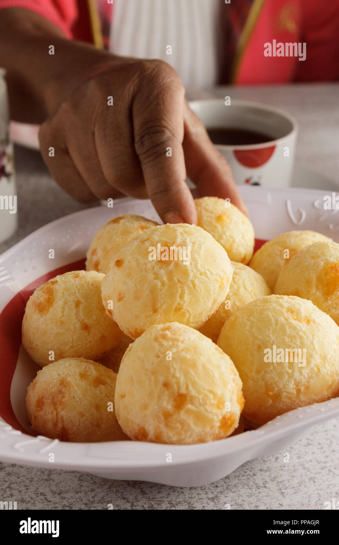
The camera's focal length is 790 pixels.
The cheese bread ball at (x=166, y=279) sits 0.353m from the camera.
Of the white coffee mug at (x=253, y=155) and the spot at pixel (x=161, y=267), the more distant from the viewpoint is the white coffee mug at (x=253, y=155).
The distance between the camera and the spot at pixel (x=196, y=432) comes out to 0.327m.
Taking depth into account, the white coffee mug at (x=253, y=155) and the cheese bread ball at (x=166, y=279) are 0.172m apart.
The spot at pixel (x=196, y=432) and the spot at pixel (x=161, y=267) are 0.075m apart.
Going straight from the spot at pixel (x=165, y=116) to the spot at pixel (x=127, y=138) covers 0.026m.
